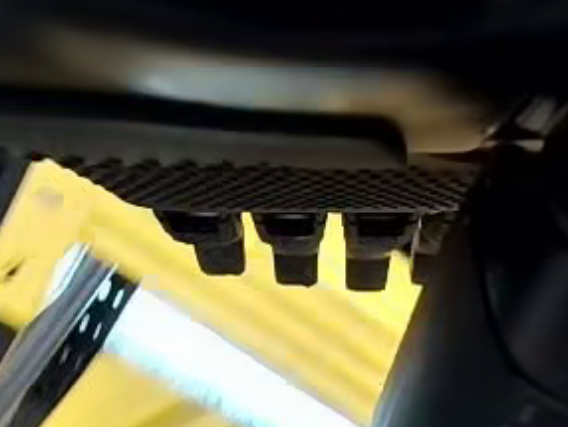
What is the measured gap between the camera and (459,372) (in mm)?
62

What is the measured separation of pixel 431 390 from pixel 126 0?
48 millimetres

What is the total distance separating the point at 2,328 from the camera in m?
0.267

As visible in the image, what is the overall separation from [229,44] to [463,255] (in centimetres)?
3.2

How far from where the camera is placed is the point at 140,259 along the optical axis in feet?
0.877

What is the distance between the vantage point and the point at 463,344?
0.062 m

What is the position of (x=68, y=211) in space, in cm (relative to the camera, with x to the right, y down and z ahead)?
(-8.8, 0.1, 26.1)

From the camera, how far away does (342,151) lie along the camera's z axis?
6.3 centimetres

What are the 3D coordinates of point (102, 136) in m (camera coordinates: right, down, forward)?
(-0.018, -0.008, 0.066)

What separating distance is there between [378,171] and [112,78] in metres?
0.031

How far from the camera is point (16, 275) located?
262 millimetres

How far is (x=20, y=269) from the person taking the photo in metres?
0.261

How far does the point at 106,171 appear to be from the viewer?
7.7 cm

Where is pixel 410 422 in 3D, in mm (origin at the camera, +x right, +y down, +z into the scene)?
(15, 25, 68)

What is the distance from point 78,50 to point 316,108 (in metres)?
0.021

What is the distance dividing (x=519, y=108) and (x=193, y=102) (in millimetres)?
31

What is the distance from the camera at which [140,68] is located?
5.7 centimetres

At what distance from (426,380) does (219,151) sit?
0.113 feet
